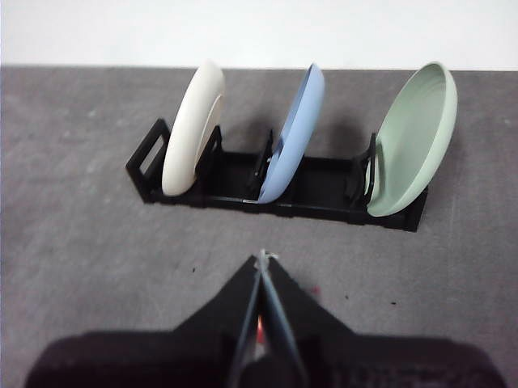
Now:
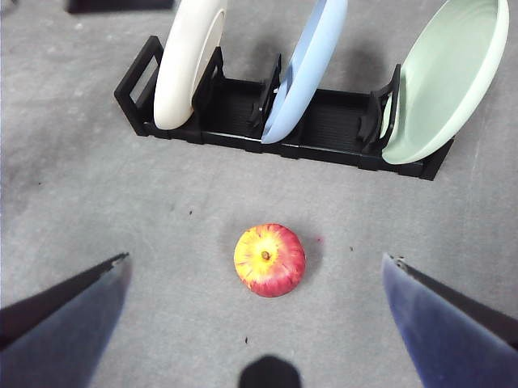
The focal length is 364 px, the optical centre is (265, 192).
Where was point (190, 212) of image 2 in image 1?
[193, 270]
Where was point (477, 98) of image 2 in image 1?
[438, 153]
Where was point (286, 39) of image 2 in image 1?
[275, 118]
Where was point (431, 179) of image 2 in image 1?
[414, 230]
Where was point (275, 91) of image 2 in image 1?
[268, 160]
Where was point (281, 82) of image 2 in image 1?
[273, 152]
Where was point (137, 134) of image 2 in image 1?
[144, 202]
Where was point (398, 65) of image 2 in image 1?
[374, 133]
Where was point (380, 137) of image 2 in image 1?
[364, 194]
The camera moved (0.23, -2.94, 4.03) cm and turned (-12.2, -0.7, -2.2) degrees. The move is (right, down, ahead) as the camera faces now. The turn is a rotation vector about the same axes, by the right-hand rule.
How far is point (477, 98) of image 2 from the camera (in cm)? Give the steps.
Same point in image 1: (438, 153)
Lens distortion: small
Corrected for the turn = (438, 153) rotated by (12.2, 0.7, 2.2) degrees = (455, 78)
Parallax in x = 455 - 477 = -22 px
Pixels from centre = 455 - 265 = 190 px
Depth = (focal length * move right - pixels from centre * move ahead) / parallax = (364 * 0.23 - 190 * 4.03) / (-22) = (83.72 - 765.7) / (-22) = -681.98 / (-22) = 31.0 cm
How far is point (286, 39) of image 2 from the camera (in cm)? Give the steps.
Same point in image 1: (275, 118)
Lens distortion: small
Corrected for the turn = (275, 118) rotated by (12.2, 0.7, 2.2) degrees = (285, 33)
Parallax in y = 33 - 39 = -6 px, too small to triangulate
Depth: about 60.3 cm
